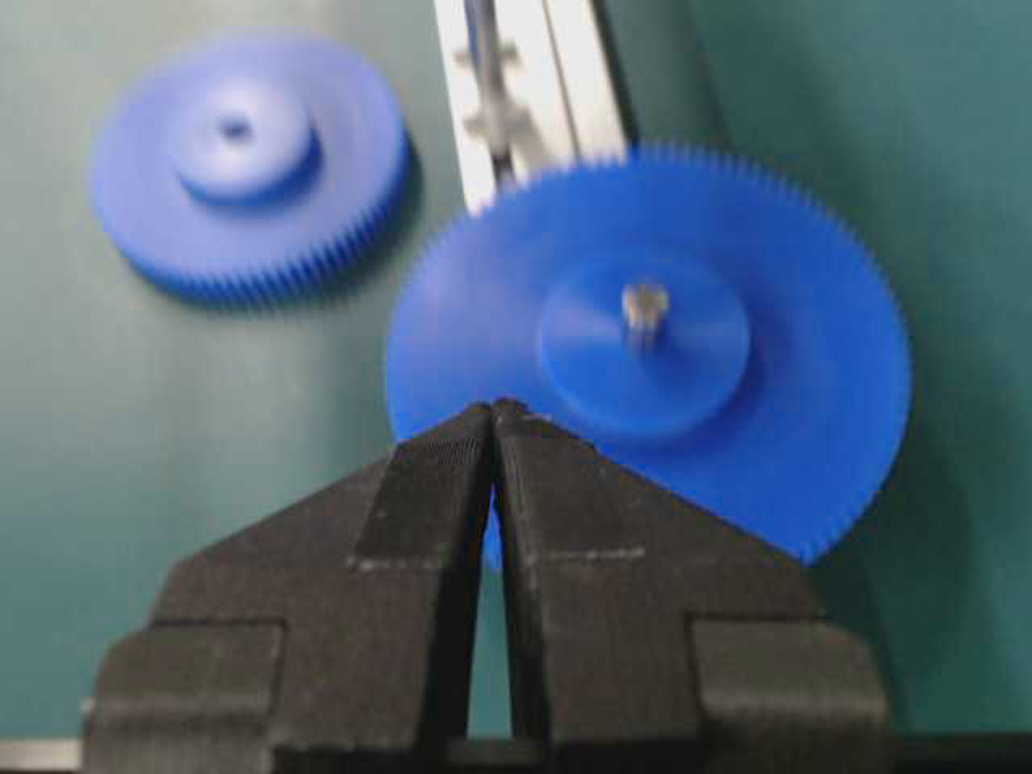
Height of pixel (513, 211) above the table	5.2 centimeters.
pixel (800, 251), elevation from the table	5.1 centimeters.
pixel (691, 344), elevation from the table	6.1 centimeters.
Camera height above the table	31.5 centimeters.
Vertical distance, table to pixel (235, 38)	0.0 centimeters.
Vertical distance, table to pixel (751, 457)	5.1 centimeters.
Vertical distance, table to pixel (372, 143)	1.6 centimeters.
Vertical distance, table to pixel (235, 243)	1.5 centimeters.
